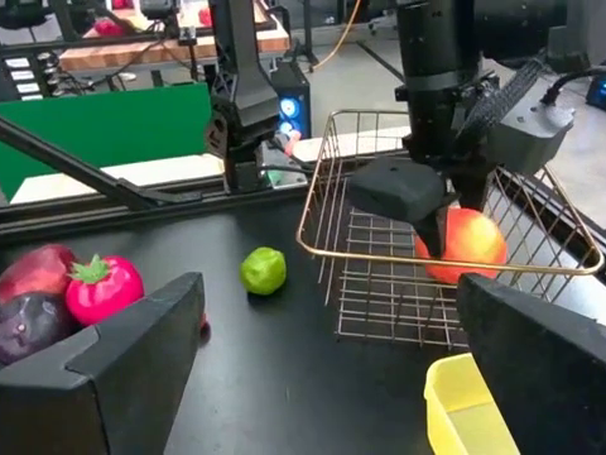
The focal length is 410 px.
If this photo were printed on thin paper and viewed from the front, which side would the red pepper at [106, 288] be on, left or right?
left
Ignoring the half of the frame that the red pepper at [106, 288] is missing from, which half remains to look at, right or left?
left
